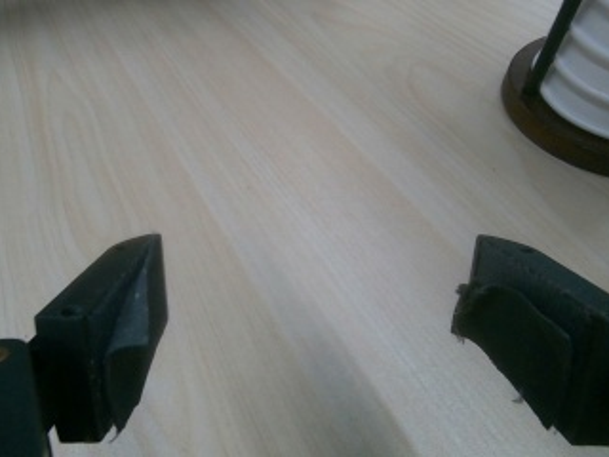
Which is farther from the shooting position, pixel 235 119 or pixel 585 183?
pixel 235 119

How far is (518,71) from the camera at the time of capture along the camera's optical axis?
225mm

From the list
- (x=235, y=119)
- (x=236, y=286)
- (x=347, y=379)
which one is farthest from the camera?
(x=235, y=119)

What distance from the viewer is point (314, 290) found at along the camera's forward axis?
167 millimetres

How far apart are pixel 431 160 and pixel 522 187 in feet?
0.138

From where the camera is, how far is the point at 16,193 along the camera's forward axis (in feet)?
0.650

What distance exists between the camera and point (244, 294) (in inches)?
6.53

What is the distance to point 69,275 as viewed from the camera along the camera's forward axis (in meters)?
0.171

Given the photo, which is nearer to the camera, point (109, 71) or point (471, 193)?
point (471, 193)

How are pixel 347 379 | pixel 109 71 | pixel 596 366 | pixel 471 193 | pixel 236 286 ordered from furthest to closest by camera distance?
pixel 109 71
pixel 471 193
pixel 236 286
pixel 347 379
pixel 596 366

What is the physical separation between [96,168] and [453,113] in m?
0.190

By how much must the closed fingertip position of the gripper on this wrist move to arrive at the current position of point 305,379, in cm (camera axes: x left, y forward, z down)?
(0.1, 3.4, 4.7)

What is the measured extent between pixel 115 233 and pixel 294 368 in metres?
0.102

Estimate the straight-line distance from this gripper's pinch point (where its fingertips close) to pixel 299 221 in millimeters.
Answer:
74

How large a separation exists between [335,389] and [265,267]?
0.056 m

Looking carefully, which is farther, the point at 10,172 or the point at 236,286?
the point at 10,172

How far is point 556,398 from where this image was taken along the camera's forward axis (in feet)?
0.242

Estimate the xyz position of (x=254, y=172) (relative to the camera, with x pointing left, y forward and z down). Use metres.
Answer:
(0.025, 0.204, -0.028)

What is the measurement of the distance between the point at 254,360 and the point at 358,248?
64 mm

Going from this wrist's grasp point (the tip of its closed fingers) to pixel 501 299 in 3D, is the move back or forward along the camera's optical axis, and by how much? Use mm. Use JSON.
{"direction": "back", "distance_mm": 26}

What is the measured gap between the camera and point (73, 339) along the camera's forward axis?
0.201 ft

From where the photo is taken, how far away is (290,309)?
0.162 metres

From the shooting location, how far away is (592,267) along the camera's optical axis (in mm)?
172

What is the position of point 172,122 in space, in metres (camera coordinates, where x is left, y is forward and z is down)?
(0.074, 0.225, -0.059)

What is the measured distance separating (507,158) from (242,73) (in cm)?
15.5

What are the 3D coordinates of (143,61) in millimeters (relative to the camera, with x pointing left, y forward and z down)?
(104, 260, -108)

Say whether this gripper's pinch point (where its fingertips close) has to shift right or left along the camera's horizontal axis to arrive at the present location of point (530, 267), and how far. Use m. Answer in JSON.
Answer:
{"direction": "right", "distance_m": 0.042}
